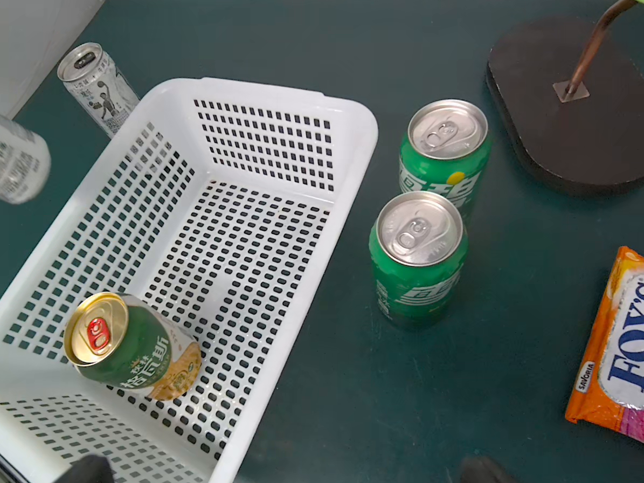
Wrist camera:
What is the longest measurement of the gold-topped can @ x=125, y=348? Round it. 5 inches.
How far does the gold-topped can @ x=125, y=348 sit from the silver-white printed can @ x=92, y=78? Round it. 12 inches.
